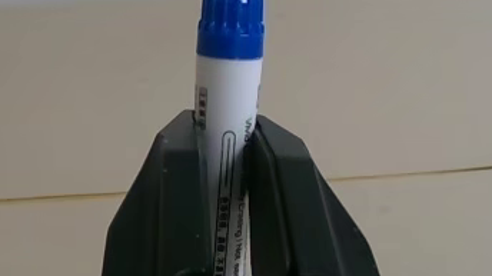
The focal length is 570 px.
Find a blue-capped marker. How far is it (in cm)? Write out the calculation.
Position in the image: (230, 30)
Edge pixels: (197, 127), (252, 129)
Size in pixels = √((252 - 197)² + (129 - 127)²) = 55 px
Physical size ≈ 1.2 cm
Depth = focal length · physical size / size in pixels = 570 · 1.2 / 55 = 12.4 cm
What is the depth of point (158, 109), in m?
0.54
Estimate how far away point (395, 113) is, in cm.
49.3
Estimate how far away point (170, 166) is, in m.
0.10
